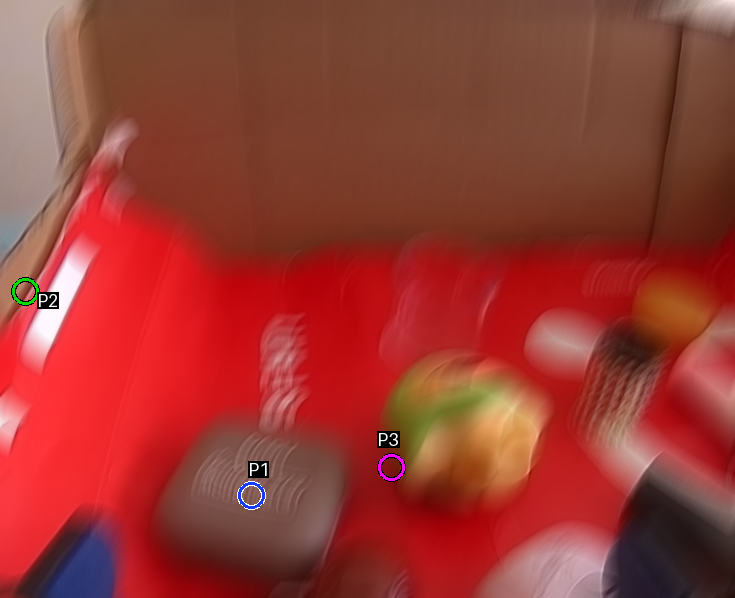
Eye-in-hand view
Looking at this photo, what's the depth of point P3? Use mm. 185 mm
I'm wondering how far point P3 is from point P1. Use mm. 50 mm
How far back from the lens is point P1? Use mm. 153 mm
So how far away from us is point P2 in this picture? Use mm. 171 mm
